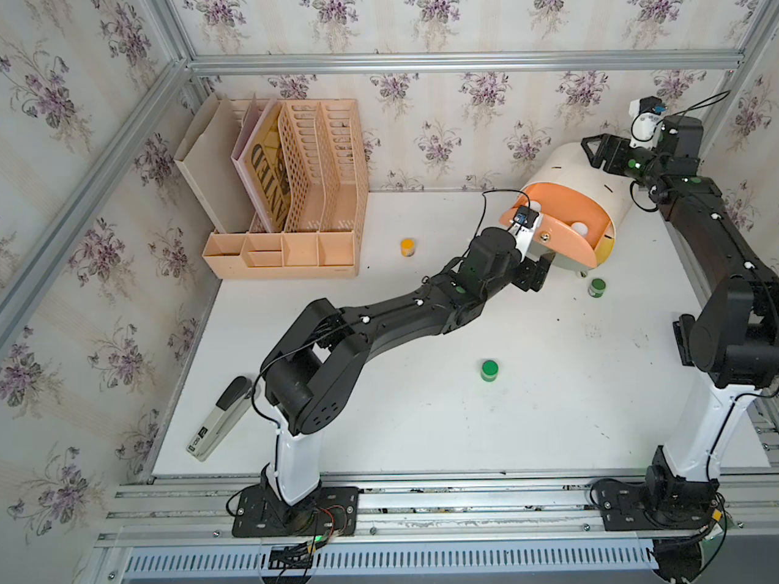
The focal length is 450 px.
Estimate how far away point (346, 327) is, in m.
0.511
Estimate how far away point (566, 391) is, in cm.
88.3
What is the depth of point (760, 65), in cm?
95.9
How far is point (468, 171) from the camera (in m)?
1.231
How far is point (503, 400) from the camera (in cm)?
86.9
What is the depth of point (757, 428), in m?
0.851
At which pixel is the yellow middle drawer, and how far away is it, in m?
(606, 246), 0.913 m
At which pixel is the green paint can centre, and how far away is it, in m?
(490, 367), 0.880 m
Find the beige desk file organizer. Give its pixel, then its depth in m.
(320, 237), 1.018 m
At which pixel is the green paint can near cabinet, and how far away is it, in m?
(595, 290), 1.002 m
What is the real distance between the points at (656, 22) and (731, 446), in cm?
80.6
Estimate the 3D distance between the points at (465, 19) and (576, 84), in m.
0.305
